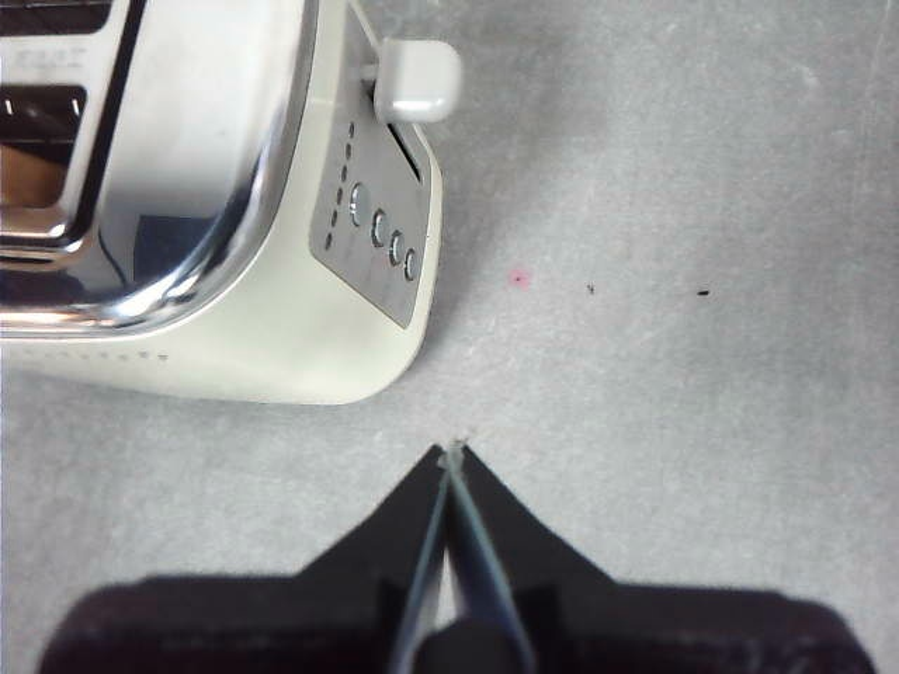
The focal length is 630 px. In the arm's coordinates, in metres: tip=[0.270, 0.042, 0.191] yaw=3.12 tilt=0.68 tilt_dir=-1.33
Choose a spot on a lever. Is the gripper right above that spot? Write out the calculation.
Lever: pixel (419, 79)
Where the gripper would land: (534, 490)
Offset right in the picture: about -0.024 m
Offset up in the picture: about 0.129 m
Picture right, in the arm's axes = (cos(yaw), sin(yaw)) = (cos(3.12), sin(3.12)) = (-1.000, 0.022)
Picture up, in the arm's axes = (-sin(yaw), cos(yaw)) = (-0.022, -1.000)
Move = offset right * picture right + offset up * picture up = -0.024 * (-1.000, 0.022) + 0.129 * (-0.022, -1.000) = (0.021, -0.130) m
Goal = tip + move = (0.270, 0.042) + (0.021, -0.130) = (0.291, -0.088) m
Distance to move = sqrt(0.021^2 + (-0.130)^2) = 0.132 m
Lined up (within 0.02 m)? 0.132 >= 0.02, so no
